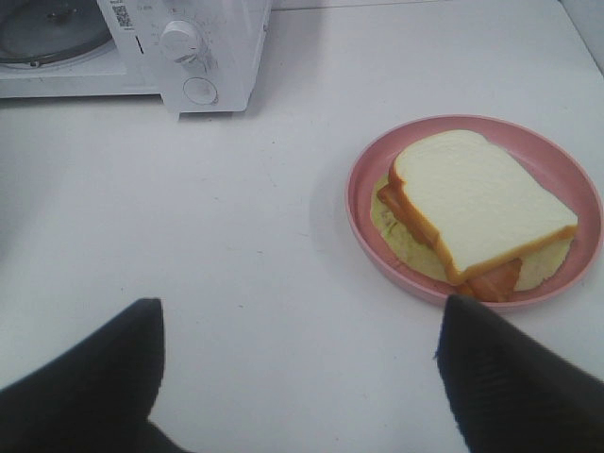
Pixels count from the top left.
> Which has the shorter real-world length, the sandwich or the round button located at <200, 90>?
the round button
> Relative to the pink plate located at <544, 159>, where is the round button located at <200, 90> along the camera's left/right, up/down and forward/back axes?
left by 333 millimetres / up by 83 millimetres / forward by 68 millimetres
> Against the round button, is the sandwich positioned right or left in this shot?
right
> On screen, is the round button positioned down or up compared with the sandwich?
up
